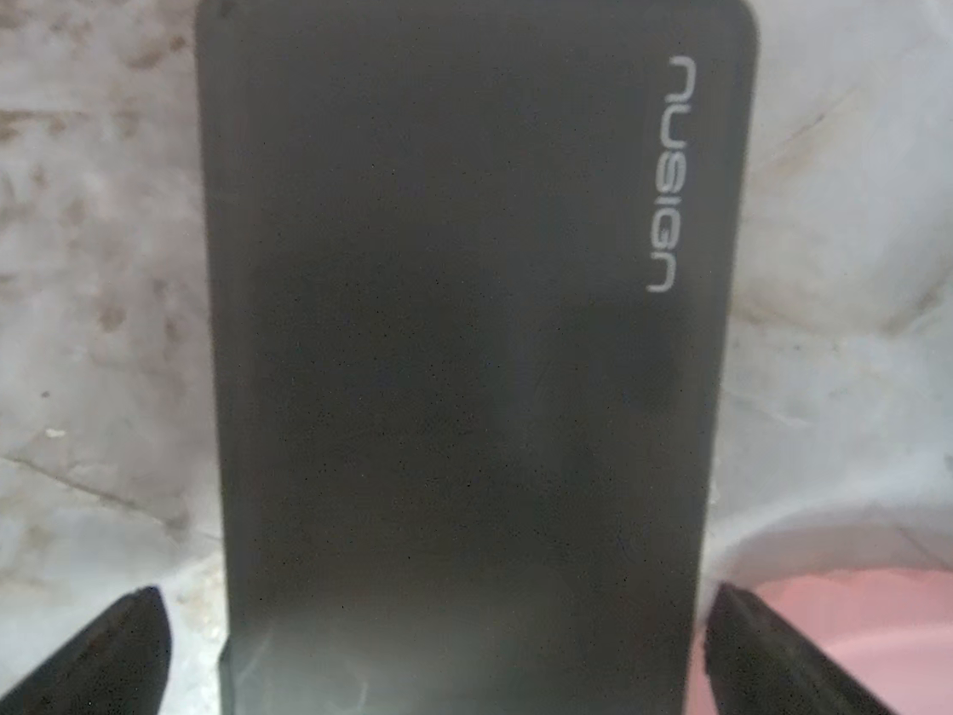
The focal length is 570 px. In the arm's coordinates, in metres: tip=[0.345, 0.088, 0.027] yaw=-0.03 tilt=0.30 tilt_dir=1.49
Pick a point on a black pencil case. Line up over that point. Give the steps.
Black pencil case: pixel (474, 319)
Spot straight below the gripper: (443, 622)
Gap right in the picture ≈ 0.002 m
Gap up in the picture ≈ 0.050 m
Picture right, in the arm's axes = (cos(yaw), sin(yaw)) = (cos(-0.03), sin(-0.03)) = (1.000, -0.030)
Picture up, in the arm's axes = (-sin(yaw), cos(yaw)) = (0.030, 1.000)
Move = gap right * picture right + gap up * picture up = 0.002 * (1.000, -0.030) + 0.050 * (0.030, 1.000) = (0.004, 0.050) m
Goal = tip + move = (0.345, 0.088) + (0.004, 0.050) = (0.349, 0.138) m
Distance to move = sqrt(0.004^2 + 0.050^2) = 0.050 m
Lined up to begin with (within 0.02 m)? 0.050 >= 0.02, so no
